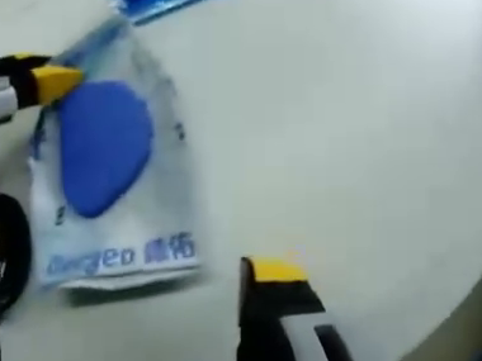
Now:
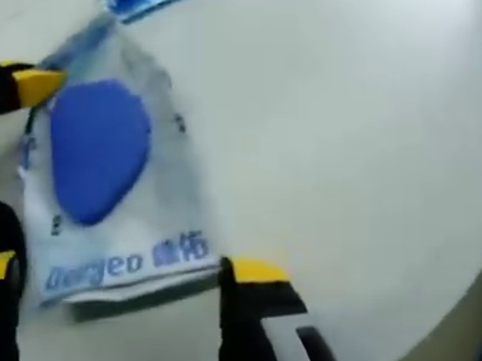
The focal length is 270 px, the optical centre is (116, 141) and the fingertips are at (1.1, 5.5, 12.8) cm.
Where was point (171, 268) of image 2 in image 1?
[160, 264]
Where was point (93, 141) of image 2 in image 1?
[99, 140]
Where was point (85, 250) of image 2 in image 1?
[84, 241]
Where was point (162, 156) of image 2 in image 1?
[162, 162]
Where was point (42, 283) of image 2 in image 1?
[43, 269]
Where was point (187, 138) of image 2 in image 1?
[185, 145]
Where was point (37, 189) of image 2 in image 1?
[45, 181]
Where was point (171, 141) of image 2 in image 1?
[171, 149]
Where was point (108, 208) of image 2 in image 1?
[109, 202]
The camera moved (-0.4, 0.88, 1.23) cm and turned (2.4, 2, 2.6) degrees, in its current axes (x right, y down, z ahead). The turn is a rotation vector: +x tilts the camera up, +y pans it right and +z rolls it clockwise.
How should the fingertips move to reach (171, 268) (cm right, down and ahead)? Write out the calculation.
In image 1: (160, 264)
Lens distortion: noticeable, but triangulation still works here
Without the rotation = (160, 264) rotated by (-2.4, -2, -2.6) degrees = (157, 275)
Parallax in x = 157 - 171 = -14 px
Pixels from centre = 157 - 116 = 41 px
Depth = (focal length · move right - pixels from centre · move ahead) / parallax = (270 · (-0.4) - 41 · 1.23) / (-14) = (-108 - 50.43) / (-14) = -158.43 / (-14) = 11.3 cm
Right of the camera ≈ 2.6 cm
Down from the camera ≈ 5.9 cm
Offset = (right, down, depth) - fingertips = (2.6, 5.9, 11.3) - (1.1, 5.5, 12.8) = (1.5, 0.4, -1.5) cm
Between the fingers? yes
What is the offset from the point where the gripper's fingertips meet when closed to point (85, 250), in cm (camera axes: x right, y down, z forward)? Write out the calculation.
In image 1: (84, 241)
Lens distortion: small
Without the rotation = (84, 241) rotated by (-2.4, -2, -2.6) degrees = (79, 256)
Parallax in x = 79 - 85 = -6 px, too small to triangulate
Estimated depth ≈ 14.4 cm
Right of the camera ≈ -1.7 cm
Down from the camera ≈ 6.2 cm
Offset = (right, down, depth) - fingertips = (-1.7, 6.2, 14.4) - (1.1, 5.5, 12.8) = (-2.8, 0.7, 1.6) cm
Between the fingers? no
